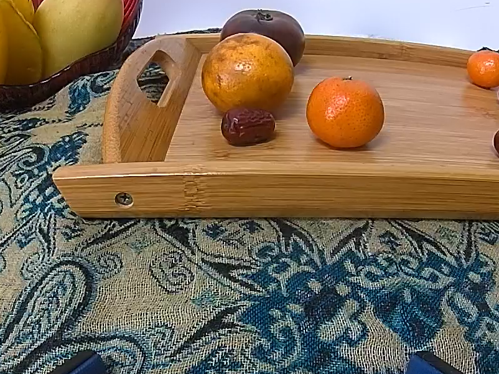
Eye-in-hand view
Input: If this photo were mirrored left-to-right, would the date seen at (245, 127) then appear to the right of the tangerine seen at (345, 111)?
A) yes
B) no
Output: A
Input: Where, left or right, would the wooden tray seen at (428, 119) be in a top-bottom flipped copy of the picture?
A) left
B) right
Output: B
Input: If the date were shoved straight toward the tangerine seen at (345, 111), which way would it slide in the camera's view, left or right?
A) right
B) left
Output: A
